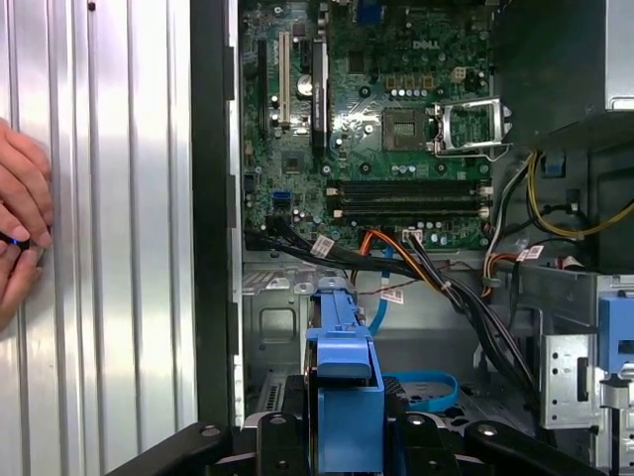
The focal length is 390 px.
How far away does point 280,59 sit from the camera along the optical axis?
370 millimetres

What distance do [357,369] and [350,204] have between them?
0.27 m

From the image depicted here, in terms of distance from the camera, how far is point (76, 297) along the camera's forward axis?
404 mm

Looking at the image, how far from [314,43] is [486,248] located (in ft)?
0.83

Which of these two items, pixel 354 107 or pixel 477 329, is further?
pixel 354 107

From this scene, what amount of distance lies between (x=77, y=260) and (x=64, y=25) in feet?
0.79

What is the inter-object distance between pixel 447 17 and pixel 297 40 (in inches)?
5.92

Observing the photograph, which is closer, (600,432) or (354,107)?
(600,432)

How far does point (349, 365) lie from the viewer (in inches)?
4.76

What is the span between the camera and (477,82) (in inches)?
15.18

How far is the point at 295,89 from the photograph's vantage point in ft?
1.24

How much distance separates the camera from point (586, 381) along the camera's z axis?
0.818 ft

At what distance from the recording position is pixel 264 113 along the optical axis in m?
0.38

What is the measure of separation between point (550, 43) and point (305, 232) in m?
0.26

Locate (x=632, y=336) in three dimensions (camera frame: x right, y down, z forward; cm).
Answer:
(19.5, 5.7, 23.9)

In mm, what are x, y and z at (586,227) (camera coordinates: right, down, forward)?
(278, -17, 398)

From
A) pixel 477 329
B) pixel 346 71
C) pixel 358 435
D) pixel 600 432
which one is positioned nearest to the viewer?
pixel 358 435

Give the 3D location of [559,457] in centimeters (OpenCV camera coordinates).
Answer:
(6.0, 5.2, 9.5)

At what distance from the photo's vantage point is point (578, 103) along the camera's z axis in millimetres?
273

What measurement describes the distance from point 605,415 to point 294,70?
36.9 cm

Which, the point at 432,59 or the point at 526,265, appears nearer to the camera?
the point at 526,265

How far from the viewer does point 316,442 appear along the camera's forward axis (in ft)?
0.41

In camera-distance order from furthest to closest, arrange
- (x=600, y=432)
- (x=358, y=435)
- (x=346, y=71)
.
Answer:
(x=346, y=71) > (x=600, y=432) > (x=358, y=435)
